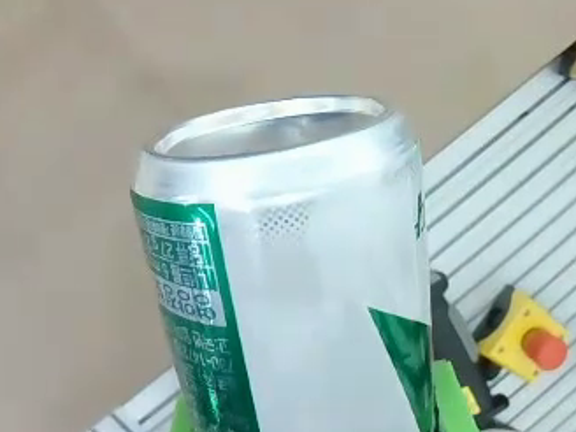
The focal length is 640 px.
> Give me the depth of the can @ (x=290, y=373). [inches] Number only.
4.1
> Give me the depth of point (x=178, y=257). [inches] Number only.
4.1
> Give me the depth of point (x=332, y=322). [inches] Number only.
4.0
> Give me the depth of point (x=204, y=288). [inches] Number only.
4.1
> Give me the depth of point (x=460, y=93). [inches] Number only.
19.8
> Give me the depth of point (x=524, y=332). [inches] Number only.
25.6
